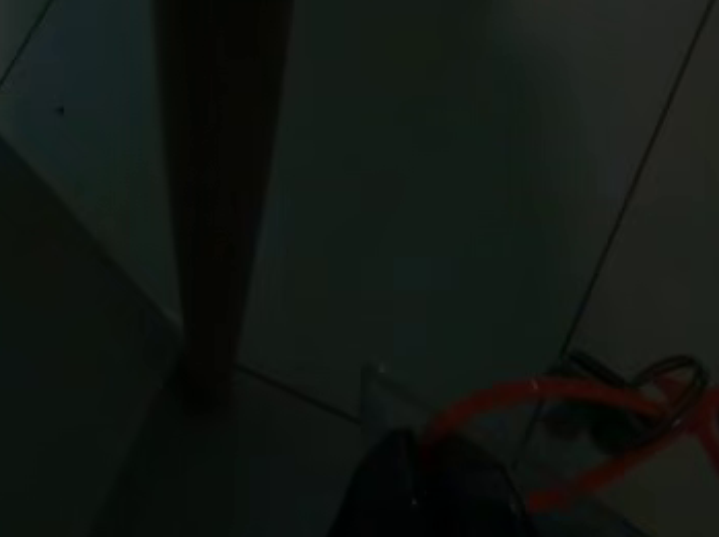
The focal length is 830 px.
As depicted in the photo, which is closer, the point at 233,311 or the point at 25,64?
the point at 233,311

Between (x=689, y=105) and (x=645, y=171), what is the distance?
76 millimetres

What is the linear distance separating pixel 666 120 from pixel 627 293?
0.165 metres

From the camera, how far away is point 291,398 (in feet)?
2.128

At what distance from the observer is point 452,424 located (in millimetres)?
105

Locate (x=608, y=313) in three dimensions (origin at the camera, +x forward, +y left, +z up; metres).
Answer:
(0.670, -0.204, -0.038)

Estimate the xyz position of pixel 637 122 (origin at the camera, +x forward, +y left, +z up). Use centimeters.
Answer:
(72.9, -24.2, 12.6)

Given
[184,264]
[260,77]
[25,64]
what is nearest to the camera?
[260,77]

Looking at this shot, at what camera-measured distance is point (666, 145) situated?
72.1 cm

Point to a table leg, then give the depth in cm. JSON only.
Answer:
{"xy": [219, 110], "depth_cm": 31.3}

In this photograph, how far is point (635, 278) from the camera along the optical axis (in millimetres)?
680

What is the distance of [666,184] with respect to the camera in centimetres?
70.9

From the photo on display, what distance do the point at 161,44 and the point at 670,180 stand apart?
20.86 inches

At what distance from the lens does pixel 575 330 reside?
0.665m

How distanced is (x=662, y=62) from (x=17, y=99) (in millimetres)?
581

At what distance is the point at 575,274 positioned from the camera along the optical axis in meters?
0.682

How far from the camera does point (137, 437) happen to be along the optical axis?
0.631 metres
